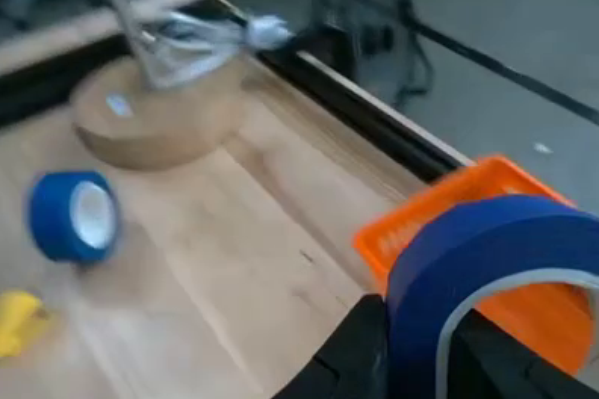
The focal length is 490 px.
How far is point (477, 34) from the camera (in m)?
2.25
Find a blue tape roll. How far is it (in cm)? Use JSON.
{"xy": [73, 207], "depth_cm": 30.7}
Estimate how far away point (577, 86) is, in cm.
190.4
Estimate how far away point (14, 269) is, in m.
0.34
